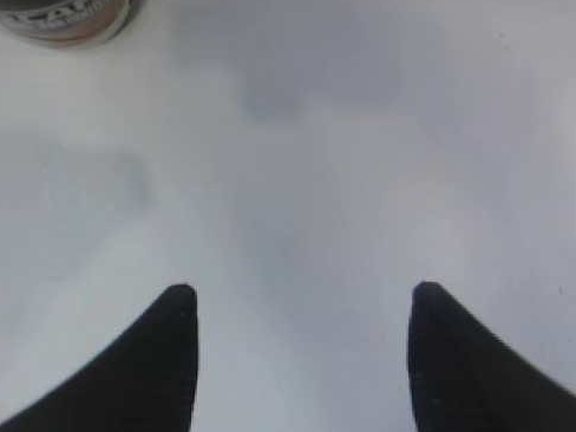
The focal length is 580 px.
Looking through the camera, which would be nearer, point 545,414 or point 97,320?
point 545,414

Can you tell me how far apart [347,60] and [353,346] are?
122 mm

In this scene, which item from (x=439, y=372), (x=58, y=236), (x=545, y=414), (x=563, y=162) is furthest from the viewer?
(x=563, y=162)

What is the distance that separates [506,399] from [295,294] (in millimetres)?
170

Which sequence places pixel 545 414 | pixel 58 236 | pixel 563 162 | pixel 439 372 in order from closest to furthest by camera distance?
pixel 545 414
pixel 439 372
pixel 58 236
pixel 563 162

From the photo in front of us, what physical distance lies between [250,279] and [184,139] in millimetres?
64

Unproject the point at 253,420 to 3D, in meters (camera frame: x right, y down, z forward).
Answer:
(-0.014, 0.084, 0.249)

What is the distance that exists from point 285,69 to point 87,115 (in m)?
0.08

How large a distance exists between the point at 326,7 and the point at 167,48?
68mm

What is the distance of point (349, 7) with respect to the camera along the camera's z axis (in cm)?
23.9

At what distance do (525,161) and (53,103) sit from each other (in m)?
0.20

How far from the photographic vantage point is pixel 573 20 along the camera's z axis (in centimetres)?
25.4

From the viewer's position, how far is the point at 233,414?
24.8 centimetres

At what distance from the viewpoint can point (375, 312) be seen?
0.25m

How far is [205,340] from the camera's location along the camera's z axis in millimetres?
244

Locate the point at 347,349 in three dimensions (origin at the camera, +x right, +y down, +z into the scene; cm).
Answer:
(2.5, 5.7, 25.3)

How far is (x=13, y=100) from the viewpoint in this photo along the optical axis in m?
0.23

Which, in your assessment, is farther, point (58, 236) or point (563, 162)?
point (563, 162)

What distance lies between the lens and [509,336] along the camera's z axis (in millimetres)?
263

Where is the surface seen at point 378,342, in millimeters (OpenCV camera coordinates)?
(39, 54, 254)

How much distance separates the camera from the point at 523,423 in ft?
0.24

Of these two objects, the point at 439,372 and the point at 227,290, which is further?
the point at 227,290

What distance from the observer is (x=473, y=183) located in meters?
0.25
